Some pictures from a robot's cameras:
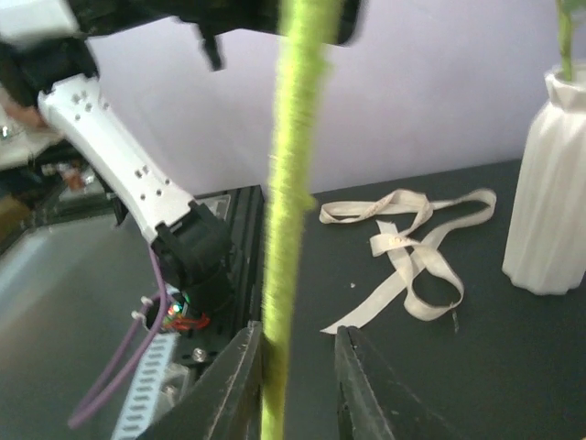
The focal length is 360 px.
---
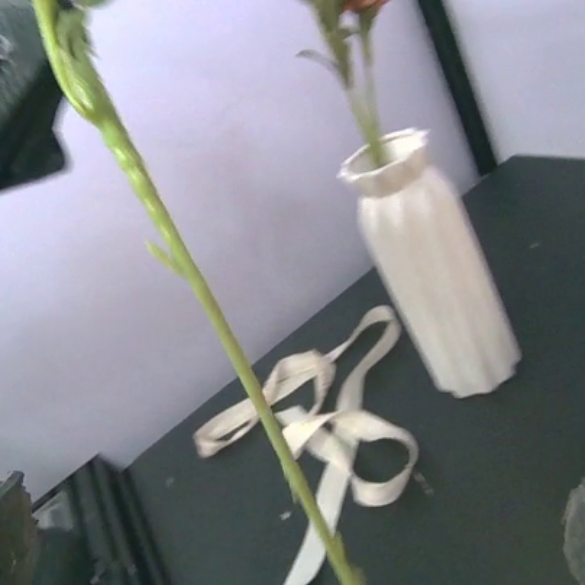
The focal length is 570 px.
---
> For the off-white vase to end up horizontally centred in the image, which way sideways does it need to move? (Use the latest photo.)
left
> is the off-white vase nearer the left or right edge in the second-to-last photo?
right
